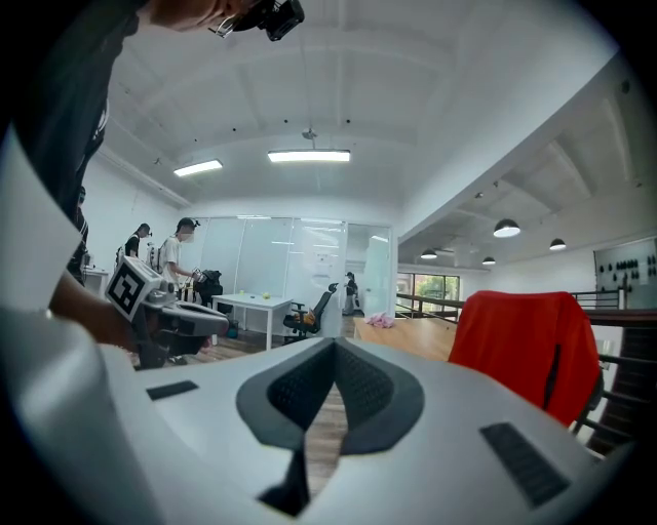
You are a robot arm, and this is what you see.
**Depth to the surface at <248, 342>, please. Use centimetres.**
247.6 centimetres

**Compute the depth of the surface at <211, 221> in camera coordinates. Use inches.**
136.1 inches

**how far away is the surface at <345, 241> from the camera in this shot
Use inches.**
128.3 inches

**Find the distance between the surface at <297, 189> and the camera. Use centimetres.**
347.4 centimetres

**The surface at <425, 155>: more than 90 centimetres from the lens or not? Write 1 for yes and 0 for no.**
1

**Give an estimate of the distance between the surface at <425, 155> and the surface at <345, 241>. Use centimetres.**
224.9 centimetres

